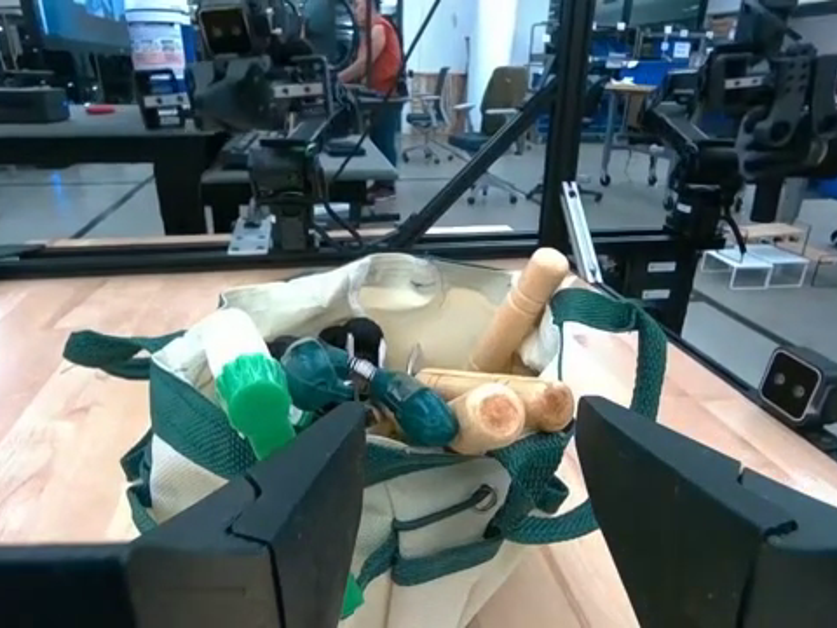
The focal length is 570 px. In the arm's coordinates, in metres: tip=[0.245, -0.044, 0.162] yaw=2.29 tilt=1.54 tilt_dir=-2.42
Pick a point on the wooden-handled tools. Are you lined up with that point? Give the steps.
Wooden-handled tools: at (501, 414)
Going straight down, the gripper lands: below the image
Offset right in the image ≈ 0.013 m
Offset up in the image ≈ 0.038 m
Image right, in the arm's axes = (cos(yaw), sin(yaw)) = (cos(2.29), sin(2.29)) = (-0.659, 0.752)
Image up, in the arm's axes = (-sin(yaw), cos(yaw)) = (-0.752, -0.659)
Move = offset right × image right + offset up × image up = 0.013 × (-0.659, 0.752) + 0.038 × (-0.752, -0.659) = (-0.037, -0.015) m
Target = tip + move = (0.245, -0.044) + (-0.037, -0.015) = (0.208, -0.059) m
Distance to move = √((-0.037)² + (-0.015)²) = 0.040 m
Lined up (within 0.02 m)? 0.040 ≥ 0.02, so no
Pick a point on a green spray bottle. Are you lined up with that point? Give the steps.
Green spray bottle: at (257, 402)
Going straight down, the gripper lands: below the image
Offset right in the image ≈ -0.044 m
Offset up in the image ≈ 0.012 m
Image right, in the arm's axes = (cos(yaw), sin(yaw)) = (cos(2.29), sin(2.29)) = (-0.659, 0.752)
Image up, in the arm's axes = (-sin(yaw), cos(yaw)) = (-0.752, -0.659)
Move = offset right × image right + offset up × image up = -0.044 × (-0.659, 0.752) + 0.012 × (-0.752, -0.659) = (0.020, -0.041) m
Target = tip + move = (0.245, -0.044) + (0.020, -0.041) = (0.265, -0.085) m
Distance to move = √(0.020² + (-0.041)²) = 0.046 m
Lined up (within 0.02 m)? 0.046 ≥ 0.02, so no
